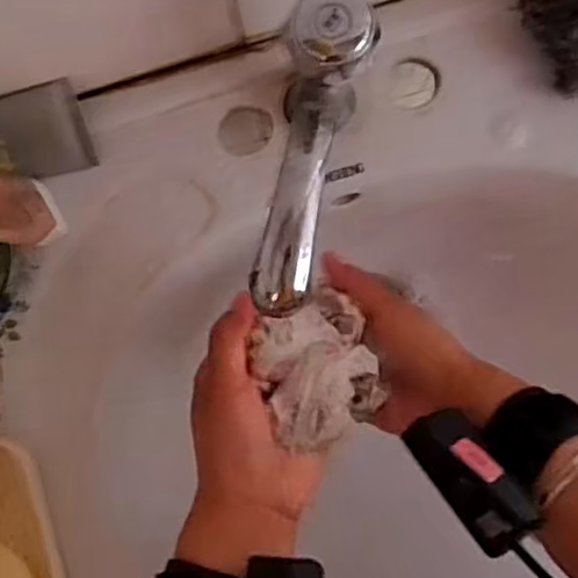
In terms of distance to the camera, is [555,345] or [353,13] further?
[555,345]

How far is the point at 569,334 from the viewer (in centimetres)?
52.4

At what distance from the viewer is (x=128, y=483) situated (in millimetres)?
471

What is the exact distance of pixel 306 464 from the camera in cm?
39.4

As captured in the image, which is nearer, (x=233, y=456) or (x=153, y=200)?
(x=233, y=456)

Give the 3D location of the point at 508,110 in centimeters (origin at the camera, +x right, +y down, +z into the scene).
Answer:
(13.0, -10.7, 46.7)

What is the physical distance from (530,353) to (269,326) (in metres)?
0.23

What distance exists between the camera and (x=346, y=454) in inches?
22.35

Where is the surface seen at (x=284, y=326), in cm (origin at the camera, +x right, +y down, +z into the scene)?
(-0.3, 2.0, 39.6)

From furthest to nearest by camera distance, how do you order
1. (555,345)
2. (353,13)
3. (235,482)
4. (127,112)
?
(555,345), (127,112), (235,482), (353,13)

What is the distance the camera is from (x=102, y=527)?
0.47 m

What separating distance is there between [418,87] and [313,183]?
0.14 meters

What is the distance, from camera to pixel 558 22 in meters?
0.43

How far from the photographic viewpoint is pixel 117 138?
45.9 cm

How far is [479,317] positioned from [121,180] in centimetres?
27.7

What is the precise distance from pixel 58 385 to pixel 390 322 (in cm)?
21.3

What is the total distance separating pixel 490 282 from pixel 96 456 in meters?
0.30

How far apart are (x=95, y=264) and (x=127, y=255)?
2.1 centimetres

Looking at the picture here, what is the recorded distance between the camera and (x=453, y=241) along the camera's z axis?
0.56 metres

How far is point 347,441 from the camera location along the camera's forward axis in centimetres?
57.2

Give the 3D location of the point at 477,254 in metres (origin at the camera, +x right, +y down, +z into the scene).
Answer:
(0.133, -0.024, 0.551)

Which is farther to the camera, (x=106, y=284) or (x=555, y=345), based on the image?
(x=555, y=345)

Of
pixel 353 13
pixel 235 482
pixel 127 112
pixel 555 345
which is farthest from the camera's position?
pixel 555 345
